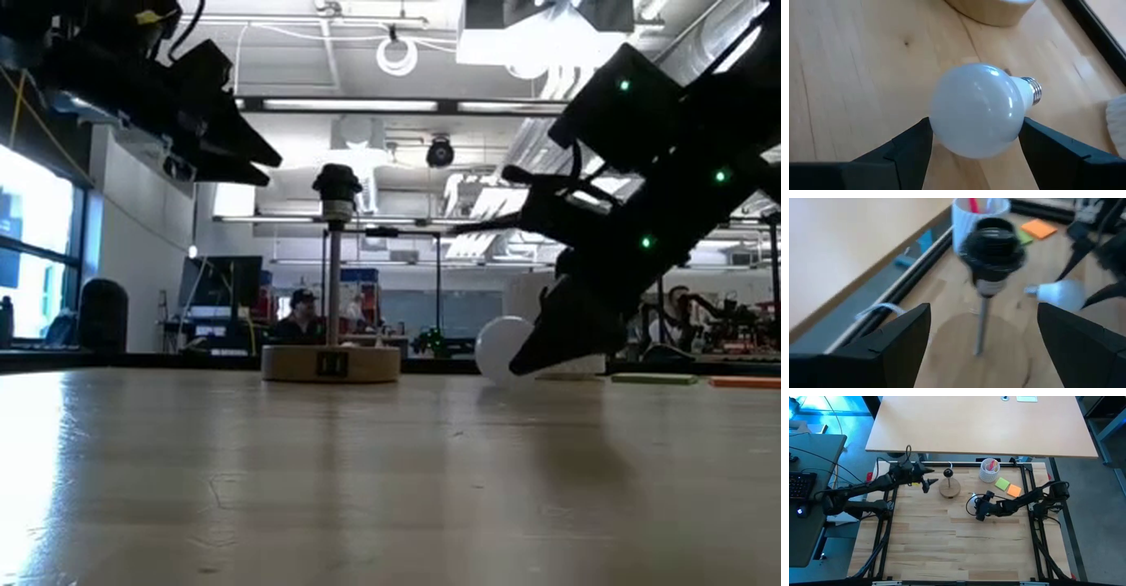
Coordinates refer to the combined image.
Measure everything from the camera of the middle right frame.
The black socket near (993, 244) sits 2 in from the gripper's fingertips.
